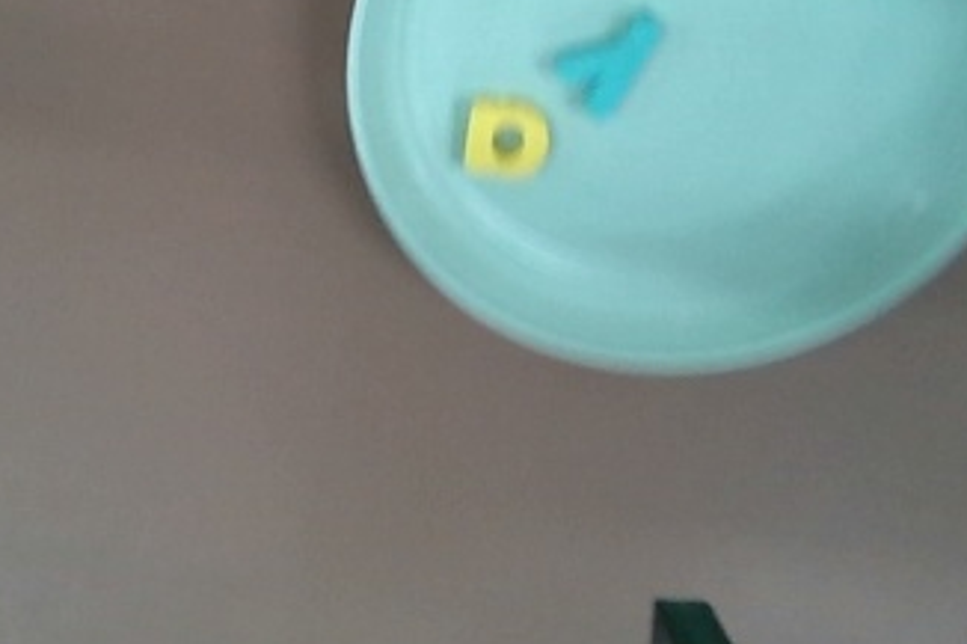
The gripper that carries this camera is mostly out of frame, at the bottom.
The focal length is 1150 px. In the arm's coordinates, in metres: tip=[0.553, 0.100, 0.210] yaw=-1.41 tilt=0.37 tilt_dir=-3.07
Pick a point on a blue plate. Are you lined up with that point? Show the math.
Blue plate: at (829, 114)
Going straight down, the gripper lands at: (374, 103)
Offset right in the picture ≈ 0.138 m
Offset up in the picture ≈ -0.011 m
Picture right, in the arm's axes = (cos(yaw), sin(yaw)) = (cos(-1.41), sin(-1.41)) = (0.160, -0.987)
Picture up, in the arm's axes = (-sin(yaw), cos(yaw)) = (0.987, 0.160)
Move = offset right × picture right + offset up × picture up = 0.138 × (0.160, -0.987) + (-0.011) × (0.987, 0.160) = (0.011, -0.138) m
New position = tip + move = (0.553, 0.100) + (0.011, -0.138) = (0.564, -0.038) m
Distance to move = √(0.011² + (-0.138)²) = 0.138 m
Lined up (within 0.02 m)? 0.138 ≥ 0.02, so no
